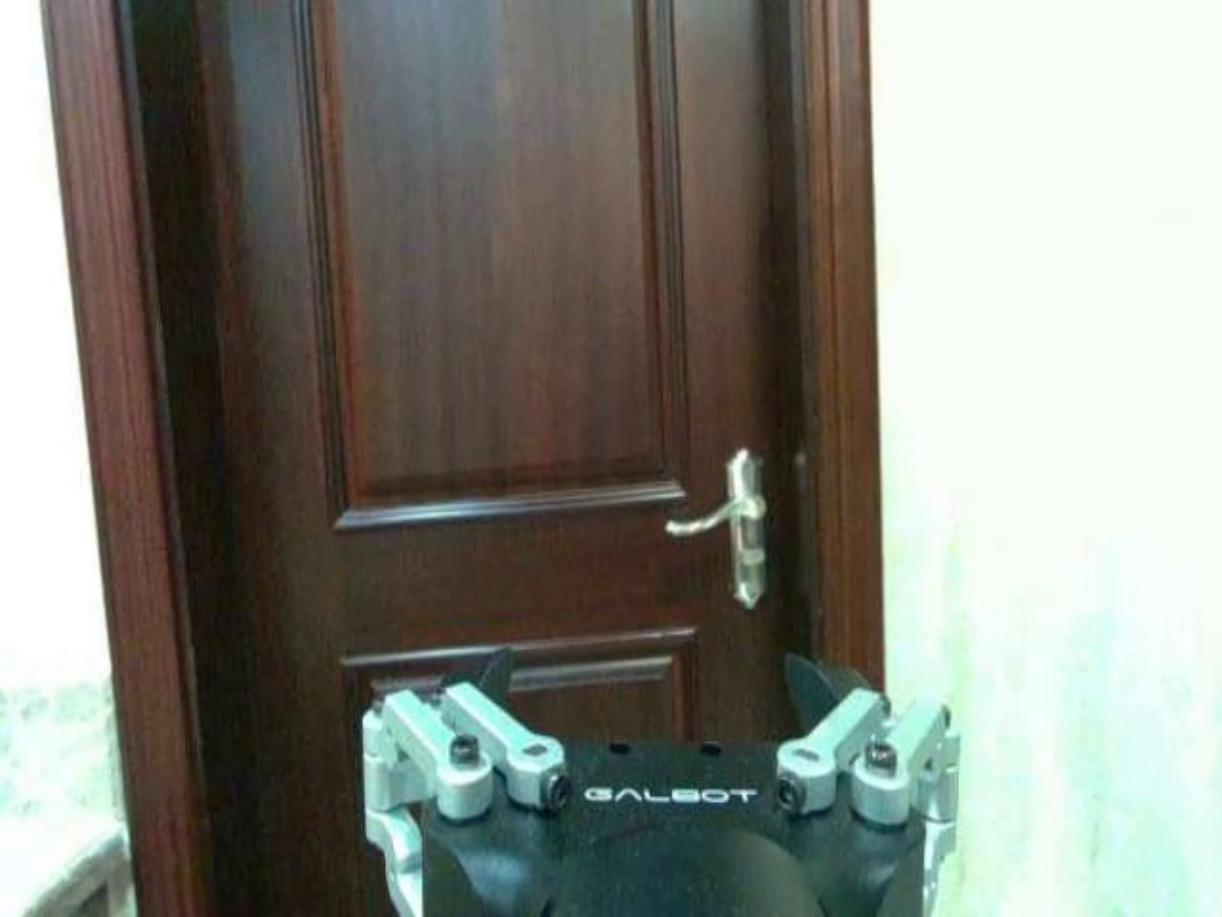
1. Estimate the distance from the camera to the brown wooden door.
Roughly 75.3 cm from the viewpoint.
